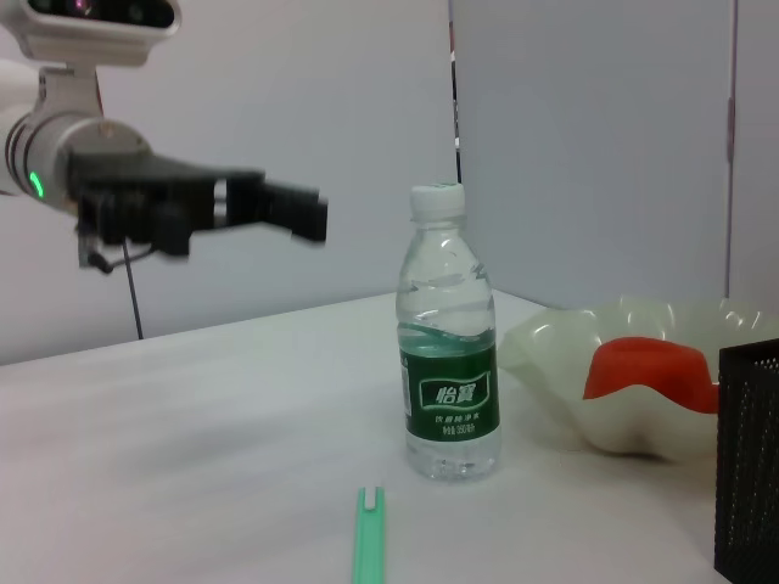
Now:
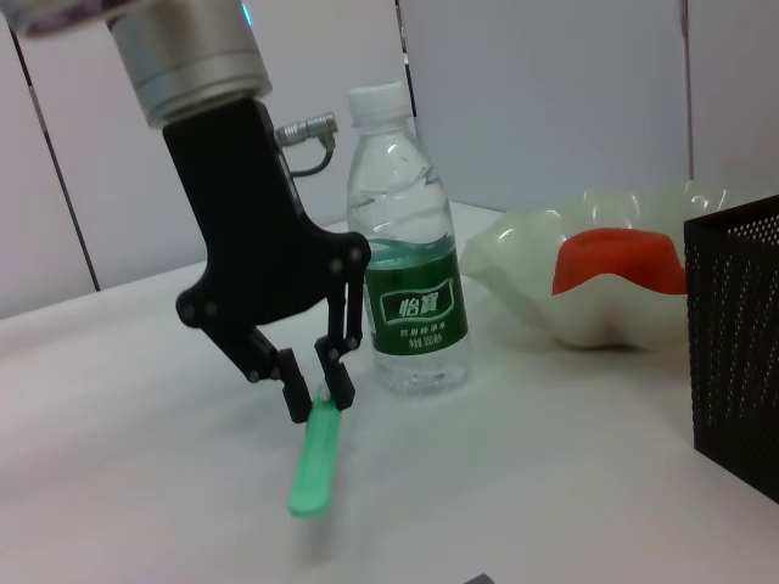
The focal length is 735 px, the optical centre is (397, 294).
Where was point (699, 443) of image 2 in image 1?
[719, 563]
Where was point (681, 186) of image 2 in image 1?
[716, 303]
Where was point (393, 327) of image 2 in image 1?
[429, 413]
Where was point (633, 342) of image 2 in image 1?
[660, 453]
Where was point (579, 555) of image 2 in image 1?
out of view
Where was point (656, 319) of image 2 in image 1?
[685, 434]
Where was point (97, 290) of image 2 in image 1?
[141, 337]
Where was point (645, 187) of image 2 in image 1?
[681, 298]
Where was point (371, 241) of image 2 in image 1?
[414, 327]
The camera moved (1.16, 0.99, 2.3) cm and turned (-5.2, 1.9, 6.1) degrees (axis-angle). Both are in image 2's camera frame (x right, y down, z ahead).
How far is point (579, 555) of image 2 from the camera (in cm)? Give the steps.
Same point in image 1: out of view, so can't triangulate
Depth by eye ≈ 29.2 cm
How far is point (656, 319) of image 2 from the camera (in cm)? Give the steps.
Same point in image 1: (685, 434)
Lens distortion: small
Corrected for the turn = (685, 434) rotated by (5.2, -1.9, -6.1) degrees = (664, 335)
Shift in y = 335 - 319 = 16 px
Pixels from centre = 335 - 294 = 41 px
Depth = (focal length · move down - pixels from centre · move ahead) / shift = (735 · 0.99 - 41 · 2.3) / 16 = (727.65 - 94.3) / 16 = 633.35 / 16 = 39.6 cm
